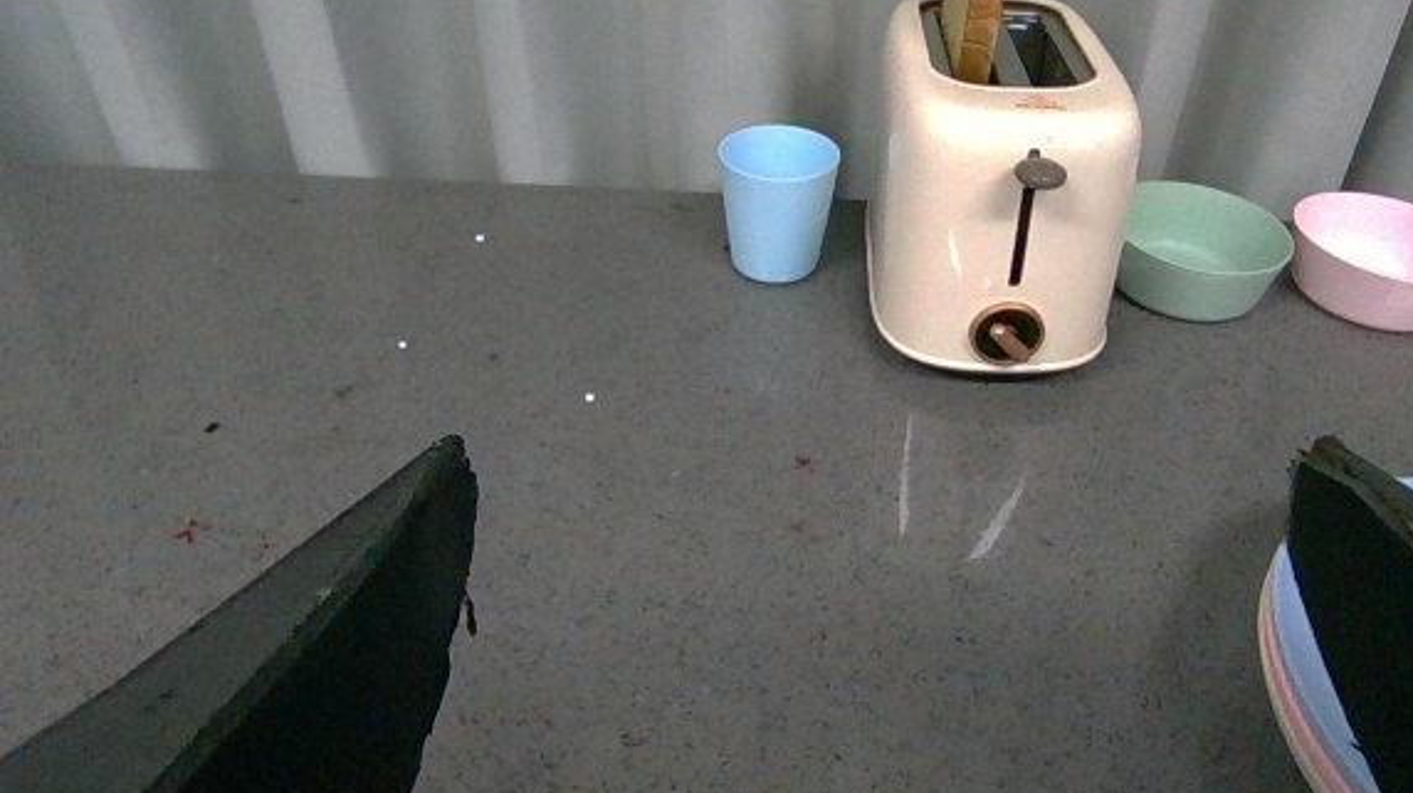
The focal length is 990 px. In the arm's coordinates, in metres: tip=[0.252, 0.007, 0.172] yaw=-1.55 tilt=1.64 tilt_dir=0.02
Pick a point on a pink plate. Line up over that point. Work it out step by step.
Pink plate: pixel (1303, 727)
Where the gripper would land: below the image
Gap right in the image ≈ 0.182 m
Gap up in the image ≈ 0.161 m
Image right, in the arm's axes = (cos(yaw), sin(yaw)) = (cos(-1.55), sin(-1.55)) = (0.021, -1.000)
Image up, in the arm's axes = (-sin(yaw), cos(yaw)) = (1.000, 0.021)
Move = gap right × image right + gap up × image up = 0.182 × (0.021, -1.000) + 0.161 × (1.000, 0.021) = (0.165, -0.179) m
Target = tip + move = (0.252, 0.007) + (0.165, -0.179) = (0.417, -0.172) m
Distance to move = √(0.165² + (-0.179)²) = 0.243 m
Lined up to begin with (within 0.02 m)? 0.243 ≥ 0.02, so no
